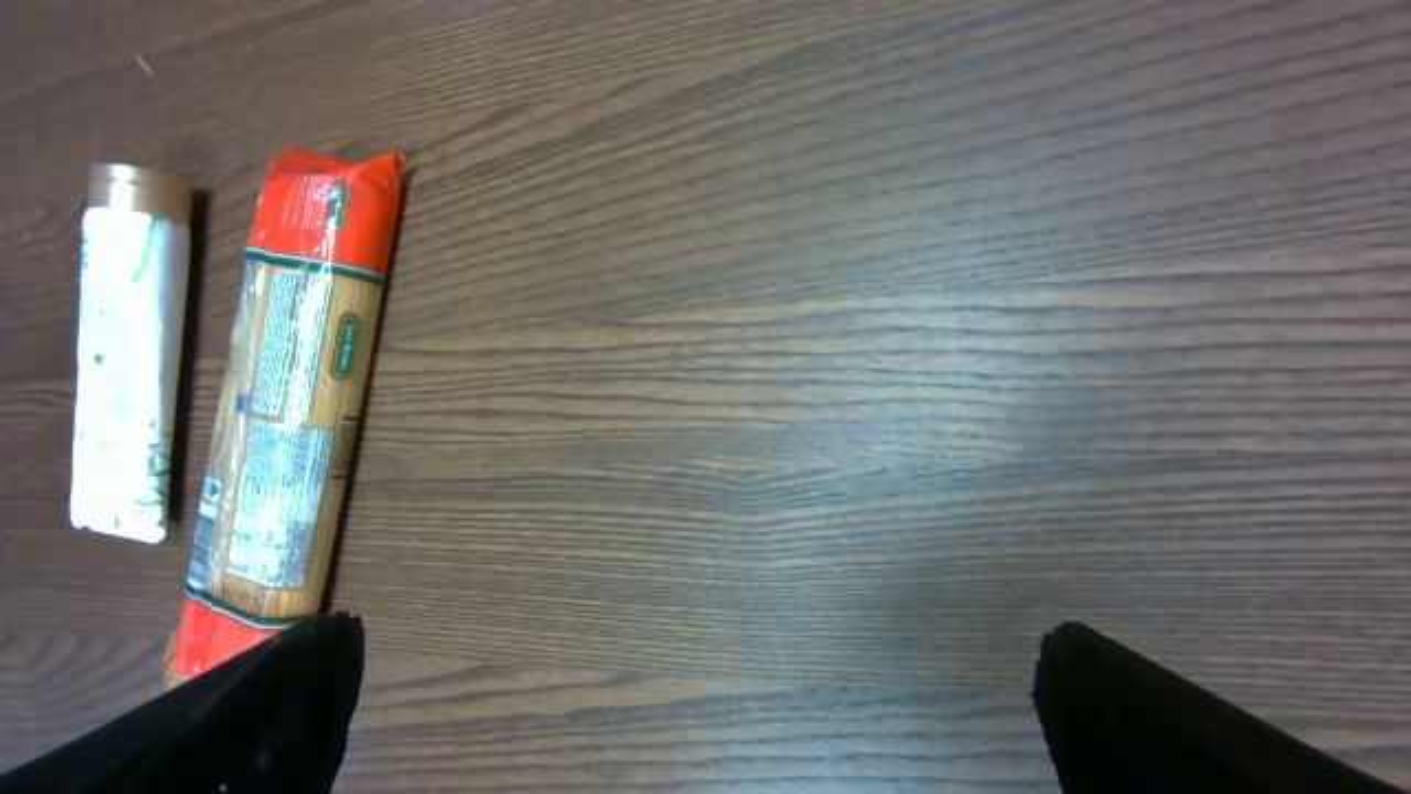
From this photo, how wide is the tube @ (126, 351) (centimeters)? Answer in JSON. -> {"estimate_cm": 6.3}
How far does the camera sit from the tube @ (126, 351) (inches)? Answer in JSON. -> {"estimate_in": 15.9}
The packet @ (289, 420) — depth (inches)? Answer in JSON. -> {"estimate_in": 14.1}
